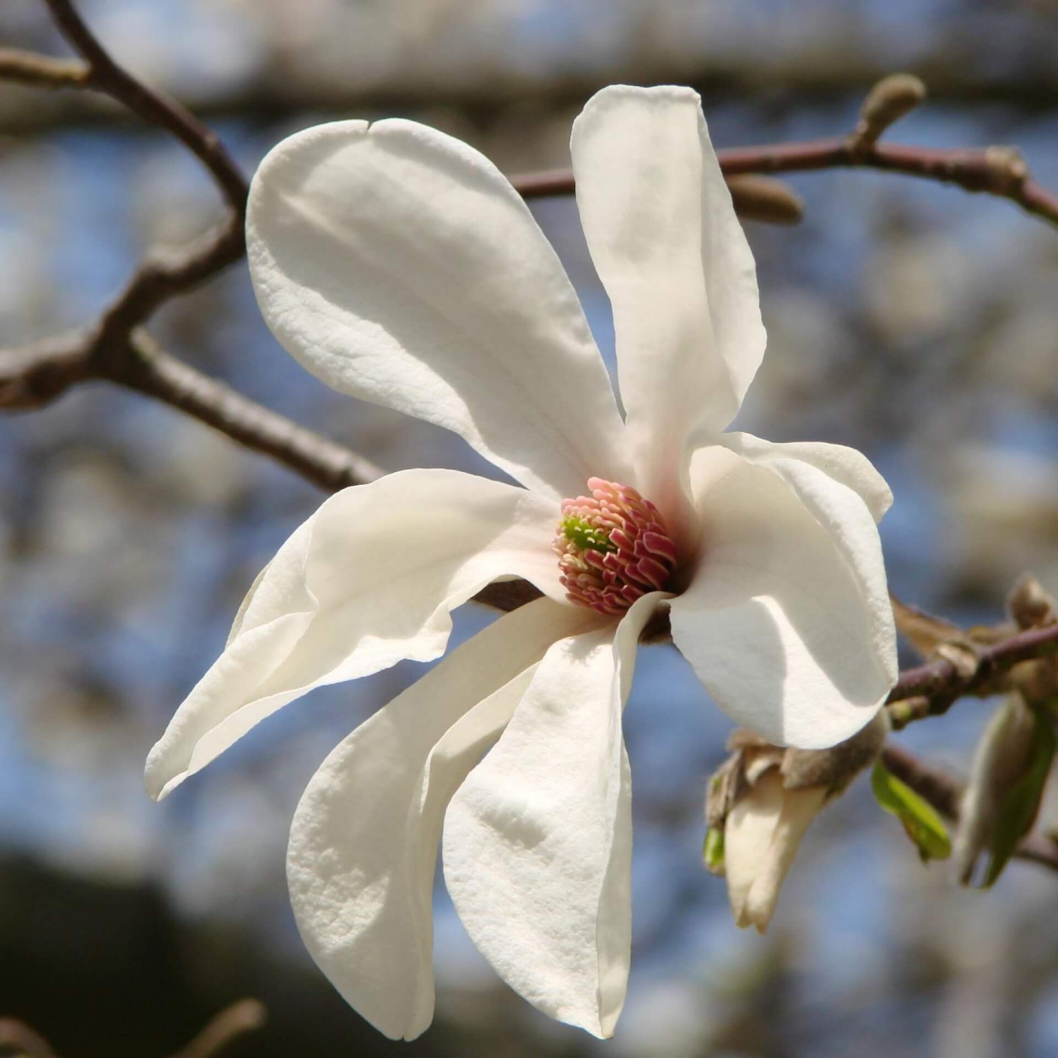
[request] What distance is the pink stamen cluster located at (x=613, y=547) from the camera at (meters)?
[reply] Relative to the camera, the pink stamen cluster located at (x=613, y=547) sits at a depth of 0.249 m.
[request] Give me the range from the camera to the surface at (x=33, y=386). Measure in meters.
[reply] The z-distance from the camera to the surface at (x=33, y=386) is 0.331 m.
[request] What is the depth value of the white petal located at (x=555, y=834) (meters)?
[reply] The distance between the camera and the white petal located at (x=555, y=834) comes out to 0.218 m.
